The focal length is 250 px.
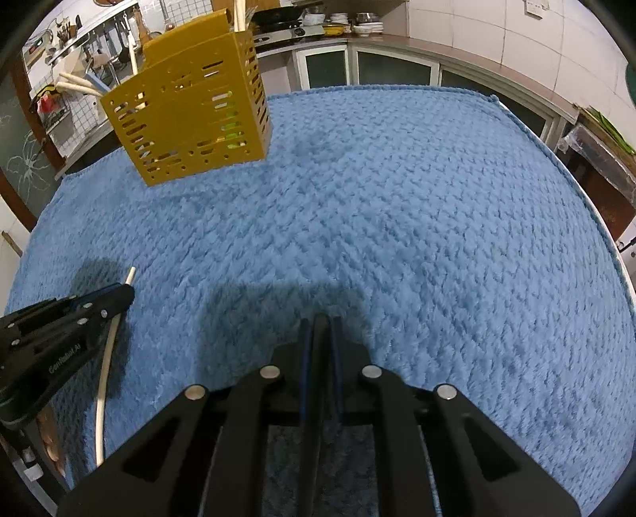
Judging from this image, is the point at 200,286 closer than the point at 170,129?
Yes

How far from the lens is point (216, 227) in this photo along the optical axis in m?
0.173

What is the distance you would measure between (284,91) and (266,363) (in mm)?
1280

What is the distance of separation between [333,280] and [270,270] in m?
0.039

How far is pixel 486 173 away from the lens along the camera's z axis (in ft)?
0.604

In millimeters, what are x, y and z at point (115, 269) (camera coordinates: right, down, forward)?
(-184, 7, 165)

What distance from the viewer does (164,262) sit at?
0.161 m

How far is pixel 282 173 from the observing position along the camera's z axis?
201mm

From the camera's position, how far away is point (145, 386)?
0.111m

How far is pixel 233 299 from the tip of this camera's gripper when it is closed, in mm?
55

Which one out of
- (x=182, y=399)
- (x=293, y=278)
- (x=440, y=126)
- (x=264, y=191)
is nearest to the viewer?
(x=182, y=399)

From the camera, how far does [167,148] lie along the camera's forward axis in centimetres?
19.2

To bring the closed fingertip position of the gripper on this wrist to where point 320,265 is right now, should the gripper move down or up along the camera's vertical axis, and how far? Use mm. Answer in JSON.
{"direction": "up", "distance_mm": 34}

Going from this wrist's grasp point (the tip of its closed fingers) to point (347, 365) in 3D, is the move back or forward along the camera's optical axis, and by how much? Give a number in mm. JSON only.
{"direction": "back", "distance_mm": 44}

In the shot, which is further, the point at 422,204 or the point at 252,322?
the point at 422,204

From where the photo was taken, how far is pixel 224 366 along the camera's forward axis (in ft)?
0.387

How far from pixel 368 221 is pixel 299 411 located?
128 mm

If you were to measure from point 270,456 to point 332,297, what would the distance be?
0.094 m

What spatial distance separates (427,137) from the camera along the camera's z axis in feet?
0.722

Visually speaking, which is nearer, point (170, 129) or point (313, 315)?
point (313, 315)

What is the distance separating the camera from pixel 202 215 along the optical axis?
7.22 inches

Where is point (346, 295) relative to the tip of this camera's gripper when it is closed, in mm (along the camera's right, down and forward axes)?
(14, -18, 6)

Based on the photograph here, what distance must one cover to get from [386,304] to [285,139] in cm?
20.0

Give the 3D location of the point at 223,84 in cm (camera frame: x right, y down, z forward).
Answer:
(-7.8, -14.6, 15.1)

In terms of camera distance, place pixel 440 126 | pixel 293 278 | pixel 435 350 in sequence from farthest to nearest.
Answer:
pixel 440 126 > pixel 293 278 > pixel 435 350

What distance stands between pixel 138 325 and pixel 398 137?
286 mm

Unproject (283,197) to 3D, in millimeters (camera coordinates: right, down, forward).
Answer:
(-27, -49, 183)
